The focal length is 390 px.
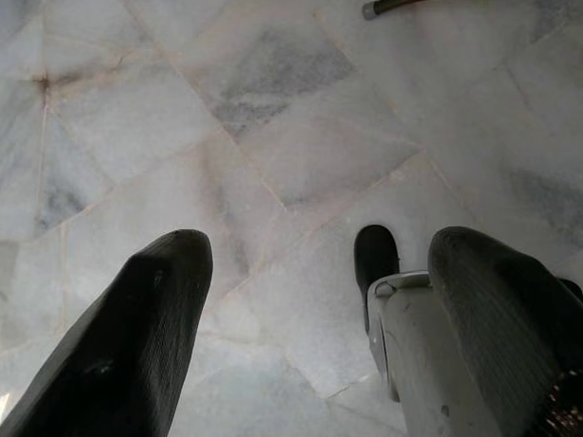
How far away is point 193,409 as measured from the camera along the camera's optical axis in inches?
26.48

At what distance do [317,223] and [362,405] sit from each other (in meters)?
0.31

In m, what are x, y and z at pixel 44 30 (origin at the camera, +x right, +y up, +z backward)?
(-0.502, 0.381, -0.768)

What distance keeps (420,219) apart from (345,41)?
34.1 cm

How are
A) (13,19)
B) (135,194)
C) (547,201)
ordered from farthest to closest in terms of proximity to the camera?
(13,19)
(135,194)
(547,201)

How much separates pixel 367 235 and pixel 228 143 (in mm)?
295

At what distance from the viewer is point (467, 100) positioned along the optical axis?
2.117 ft

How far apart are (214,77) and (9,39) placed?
0.46m

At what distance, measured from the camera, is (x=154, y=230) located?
2.298 ft

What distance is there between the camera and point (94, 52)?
0.74 metres

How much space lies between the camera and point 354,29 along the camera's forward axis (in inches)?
26.55

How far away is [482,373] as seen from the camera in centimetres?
7.8

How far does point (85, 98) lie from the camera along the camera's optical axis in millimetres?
739

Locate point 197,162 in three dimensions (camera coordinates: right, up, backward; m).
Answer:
(-0.171, 0.102, -0.697)

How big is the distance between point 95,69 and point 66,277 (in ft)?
1.33

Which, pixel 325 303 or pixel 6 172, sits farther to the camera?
pixel 6 172

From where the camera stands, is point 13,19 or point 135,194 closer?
point 135,194

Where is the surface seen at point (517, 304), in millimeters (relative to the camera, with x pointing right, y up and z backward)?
(39, -15, -65)

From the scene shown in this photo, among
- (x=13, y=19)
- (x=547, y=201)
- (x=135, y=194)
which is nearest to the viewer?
(x=547, y=201)

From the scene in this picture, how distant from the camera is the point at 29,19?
776 mm

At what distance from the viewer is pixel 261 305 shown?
667 millimetres

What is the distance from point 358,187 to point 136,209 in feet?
1.33

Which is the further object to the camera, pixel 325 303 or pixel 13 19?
pixel 13 19
